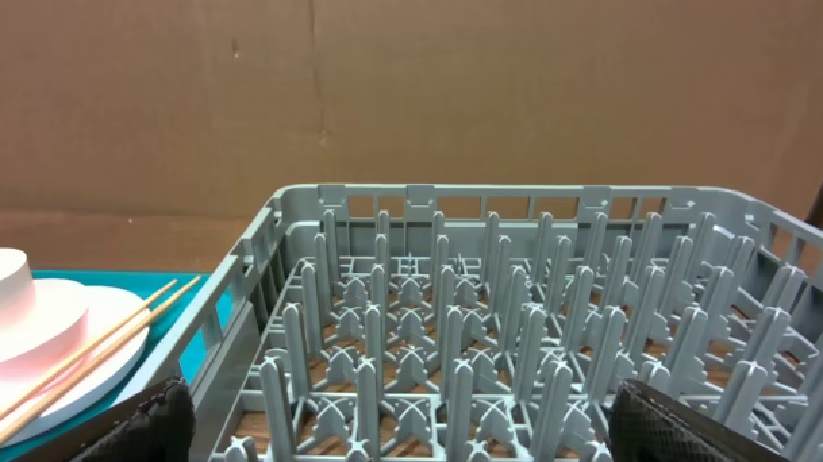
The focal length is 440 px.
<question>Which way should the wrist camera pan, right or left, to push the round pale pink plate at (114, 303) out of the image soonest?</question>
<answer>right</answer>
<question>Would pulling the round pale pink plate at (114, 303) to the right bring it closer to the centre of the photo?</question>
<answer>yes</answer>
